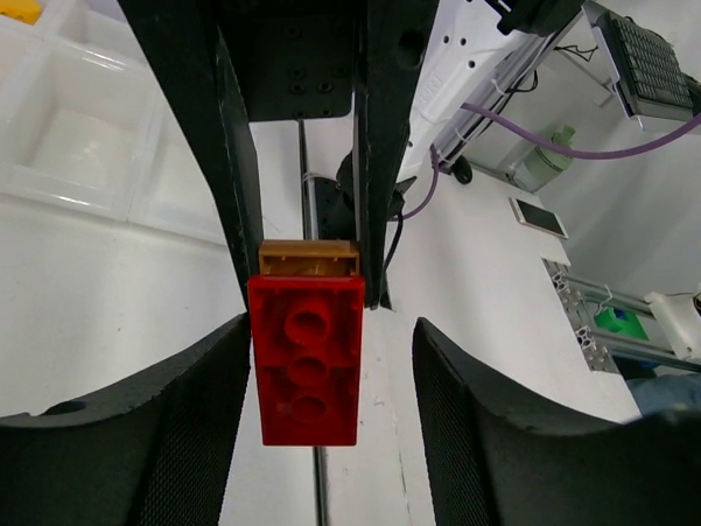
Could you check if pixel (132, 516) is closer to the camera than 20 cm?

Yes

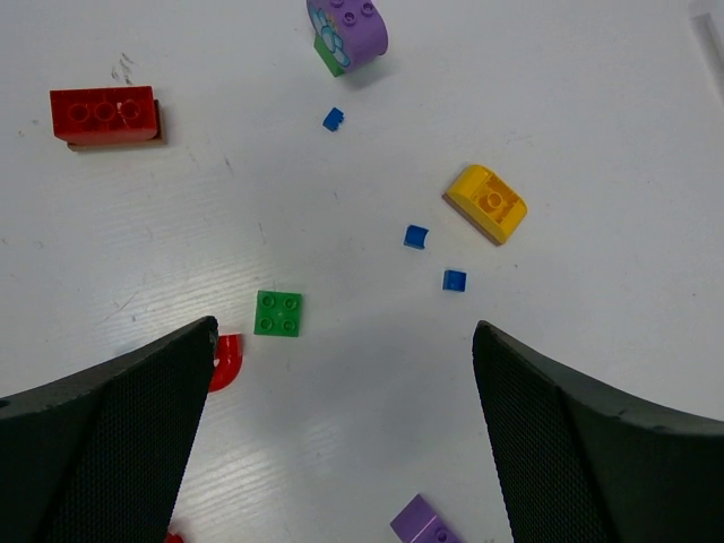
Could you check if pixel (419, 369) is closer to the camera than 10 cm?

No

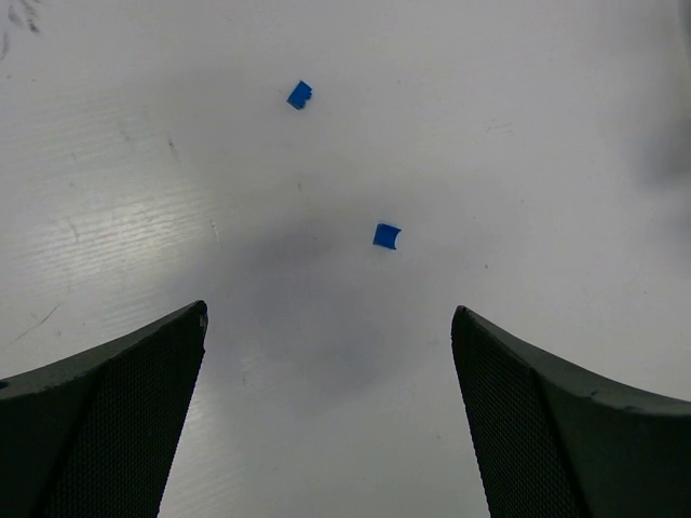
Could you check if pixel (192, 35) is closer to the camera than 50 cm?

Yes

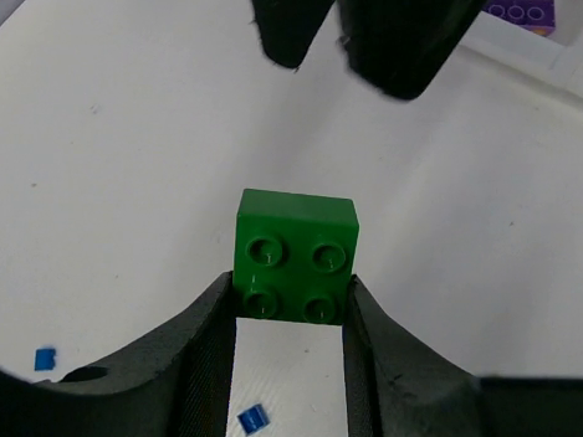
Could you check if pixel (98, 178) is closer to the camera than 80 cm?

Yes

